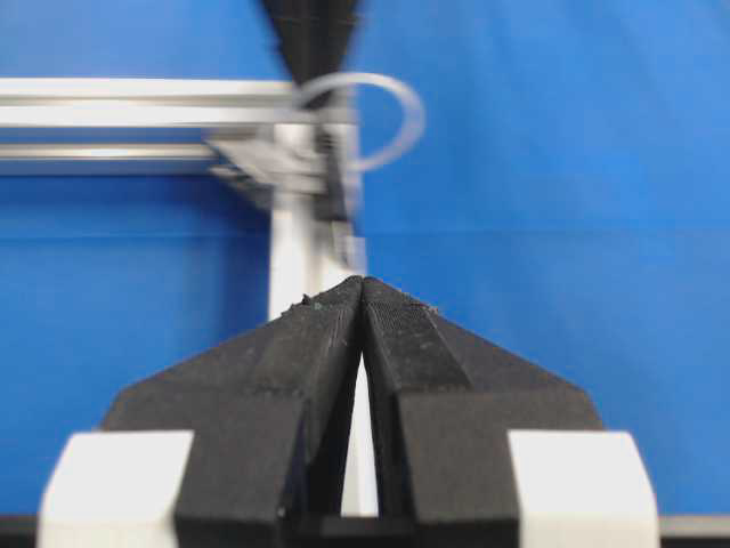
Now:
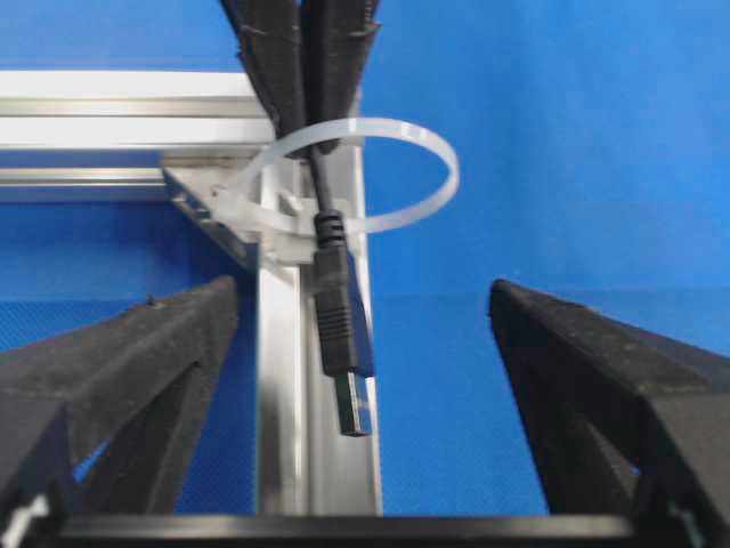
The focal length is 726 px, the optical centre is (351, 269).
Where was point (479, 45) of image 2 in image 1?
[441, 76]
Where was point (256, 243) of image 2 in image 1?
[276, 188]
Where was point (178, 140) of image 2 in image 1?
[219, 121]
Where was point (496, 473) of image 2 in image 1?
hidden
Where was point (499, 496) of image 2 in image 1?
hidden
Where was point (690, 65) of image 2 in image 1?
[605, 89]
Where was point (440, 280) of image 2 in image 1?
[414, 228]
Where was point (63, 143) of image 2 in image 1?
[136, 123]
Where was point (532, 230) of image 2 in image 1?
[483, 196]
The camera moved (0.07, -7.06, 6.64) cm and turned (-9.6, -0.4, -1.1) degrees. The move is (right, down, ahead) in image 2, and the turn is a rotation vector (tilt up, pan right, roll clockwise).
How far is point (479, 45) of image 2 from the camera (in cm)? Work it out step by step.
Match in image 1: (441, 76)
Lens distortion: small
Without the rotation = (441, 76) rotated by (9.6, 0.4, 1.1) degrees = (457, -60)
Disparity in y = -60 - 45 = -105 px
Pixels from centre = -60 - 269 = -329 px
Depth = (focal length · move down - pixels from centre · move ahead) / disparity = (726 · (-7.06) - (-329) · 6.64) / (-105) = (-5125.56 - (-2184.56)) / (-105) = -2941 / (-105) = 28.0 cm
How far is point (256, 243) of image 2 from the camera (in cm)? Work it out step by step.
Match in image 1: (276, 188)
Lens distortion: small
Without the rotation = (276, 188) rotated by (9.6, 0.4, 1.1) degrees = (281, 60)
Disparity in y = 60 - 243 = -183 px
Pixels from centre = 60 - 269 = -209 px
Depth = (focal length · move down - pixels from centre · move ahead) / disparity = (726 · (-7.06) - (-209) · 6.64) / (-183) = (-5125.56 - (-1387.76)) / (-183) = -3737.8 / (-183) = 20.4 cm
